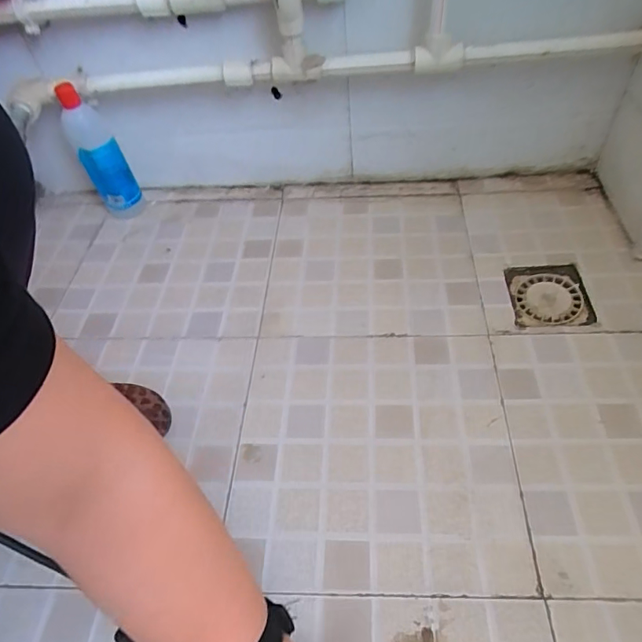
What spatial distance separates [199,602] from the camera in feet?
0.821

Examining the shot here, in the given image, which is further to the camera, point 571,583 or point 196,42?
point 196,42

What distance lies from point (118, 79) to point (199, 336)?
41.4 centimetres

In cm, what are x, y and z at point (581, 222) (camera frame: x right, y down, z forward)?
(40.5, -15.2, 70.3)

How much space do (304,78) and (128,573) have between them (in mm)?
640

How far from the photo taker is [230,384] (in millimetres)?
570

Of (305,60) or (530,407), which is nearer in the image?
(530,407)

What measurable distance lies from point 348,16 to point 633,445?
0.638 meters

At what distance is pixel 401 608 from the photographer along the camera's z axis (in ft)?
1.308

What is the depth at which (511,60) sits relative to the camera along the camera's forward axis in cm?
60.9

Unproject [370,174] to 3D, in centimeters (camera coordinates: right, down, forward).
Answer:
(8.7, -25.4, 81.4)

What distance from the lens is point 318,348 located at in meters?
0.602

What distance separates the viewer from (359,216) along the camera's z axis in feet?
2.525

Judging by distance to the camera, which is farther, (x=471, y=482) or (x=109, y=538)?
(x=471, y=482)

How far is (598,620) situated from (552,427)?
0.186 m

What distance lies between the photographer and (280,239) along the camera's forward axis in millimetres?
746

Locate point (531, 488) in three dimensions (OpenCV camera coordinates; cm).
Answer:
(21.6, 17.2, 45.7)

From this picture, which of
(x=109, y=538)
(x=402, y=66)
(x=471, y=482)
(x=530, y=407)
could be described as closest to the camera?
(x=109, y=538)

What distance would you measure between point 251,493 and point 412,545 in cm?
17.1

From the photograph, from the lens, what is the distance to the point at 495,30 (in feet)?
2.206

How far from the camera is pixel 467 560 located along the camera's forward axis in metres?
0.419

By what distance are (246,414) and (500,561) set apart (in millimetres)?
306

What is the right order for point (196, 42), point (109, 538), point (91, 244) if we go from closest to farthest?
1. point (109, 538)
2. point (196, 42)
3. point (91, 244)
